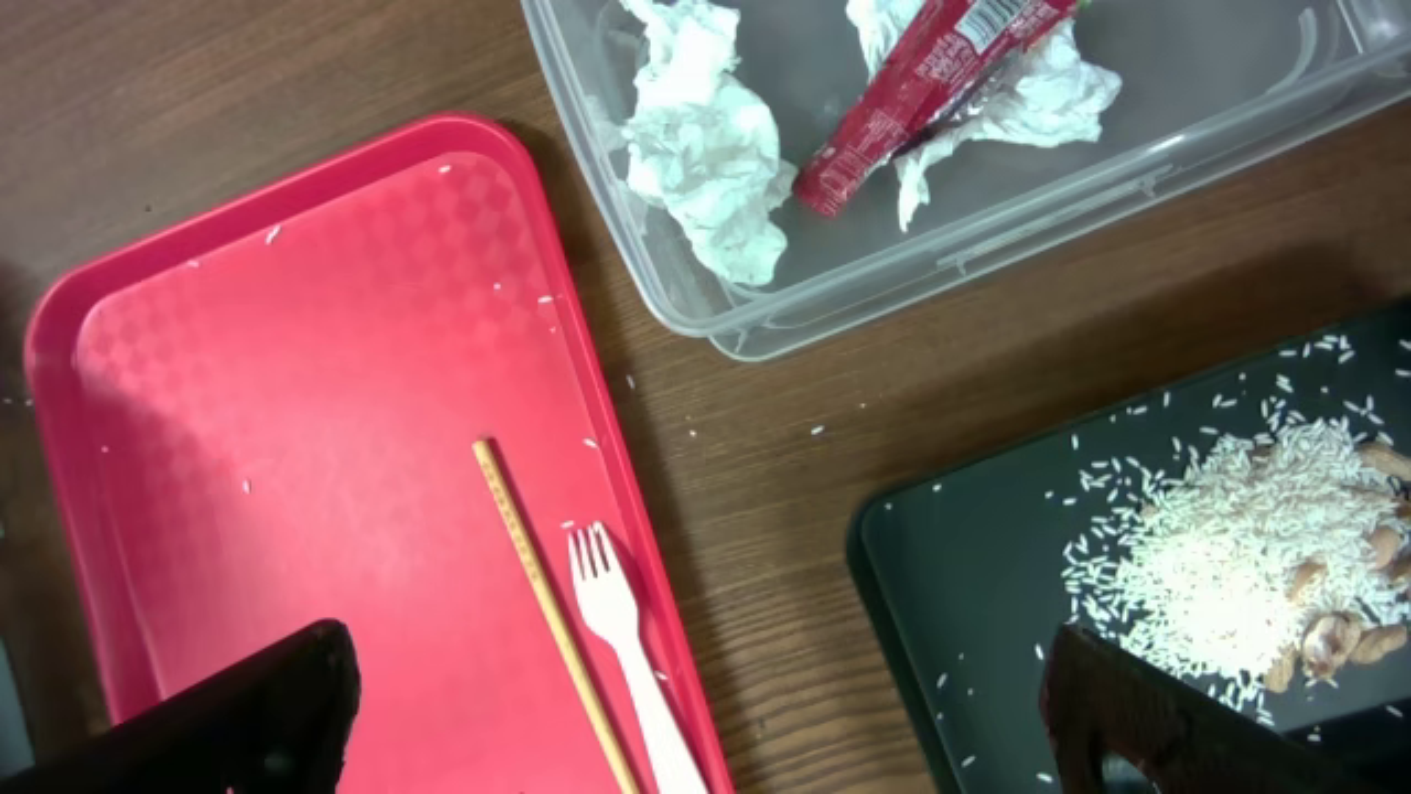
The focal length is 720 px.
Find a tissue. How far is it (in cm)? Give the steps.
Location: (708, 173)
Endpoints: (627, 142), (779, 142)
Size in the image = 779 - 627 = 152 px
Actual size: about 6.4 cm
Distance = focal length * actual size / size in the image = 720 * 6.4 / 152 = 30.3 cm
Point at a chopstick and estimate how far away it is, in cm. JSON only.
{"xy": [512, 519], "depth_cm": 34.2}
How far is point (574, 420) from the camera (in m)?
0.343
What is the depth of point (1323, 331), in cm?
29.5
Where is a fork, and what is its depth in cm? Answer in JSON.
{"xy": [600, 583], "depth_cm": 33.1}
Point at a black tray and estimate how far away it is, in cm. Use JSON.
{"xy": [957, 563], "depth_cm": 31.4}
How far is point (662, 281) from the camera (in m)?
0.315
